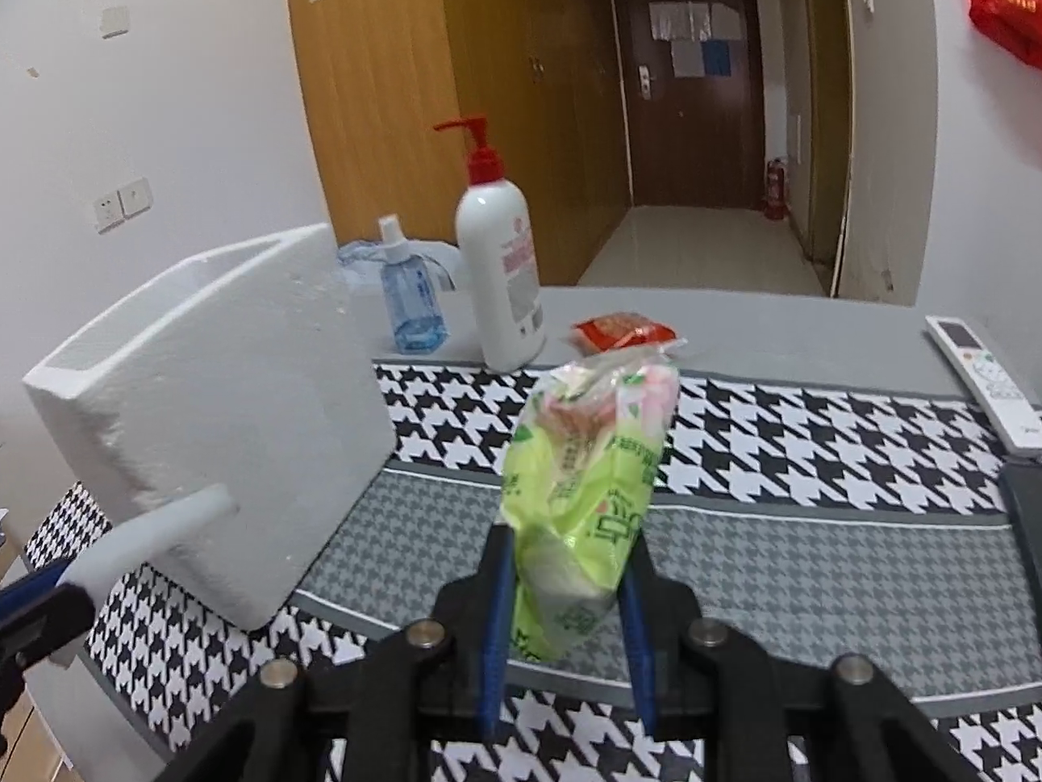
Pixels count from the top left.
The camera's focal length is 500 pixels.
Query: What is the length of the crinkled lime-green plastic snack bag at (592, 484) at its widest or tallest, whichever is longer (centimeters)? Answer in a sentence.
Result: The span of the crinkled lime-green plastic snack bag at (592, 484) along its longest direction is 8.8 cm.
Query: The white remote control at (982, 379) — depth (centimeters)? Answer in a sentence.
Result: Relative to the camera, the white remote control at (982, 379) sits at a depth of 28.3 cm.
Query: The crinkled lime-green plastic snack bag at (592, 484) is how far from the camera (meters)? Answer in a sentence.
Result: The camera is separated from the crinkled lime-green plastic snack bag at (592, 484) by 0.111 m.
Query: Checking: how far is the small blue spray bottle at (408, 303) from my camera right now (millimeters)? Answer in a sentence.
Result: The small blue spray bottle at (408, 303) is at a depth of 419 mm.
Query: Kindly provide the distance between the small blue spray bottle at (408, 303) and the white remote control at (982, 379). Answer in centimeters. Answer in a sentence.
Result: The white remote control at (982, 379) lies at a distance from the small blue spray bottle at (408, 303) of about 49.0 cm.
